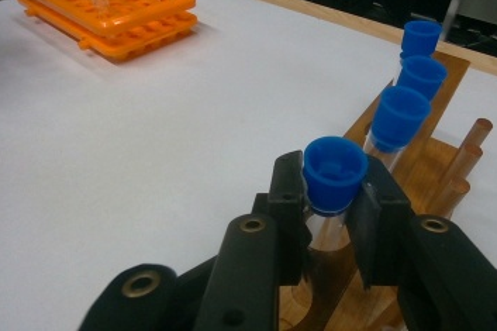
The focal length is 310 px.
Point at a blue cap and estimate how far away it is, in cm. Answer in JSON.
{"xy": [335, 159], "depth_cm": 9.3}
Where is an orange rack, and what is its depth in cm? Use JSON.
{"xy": [120, 24], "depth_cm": 31.5}
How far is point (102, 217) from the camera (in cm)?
20.8
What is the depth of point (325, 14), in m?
0.511
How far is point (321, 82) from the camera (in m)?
0.332
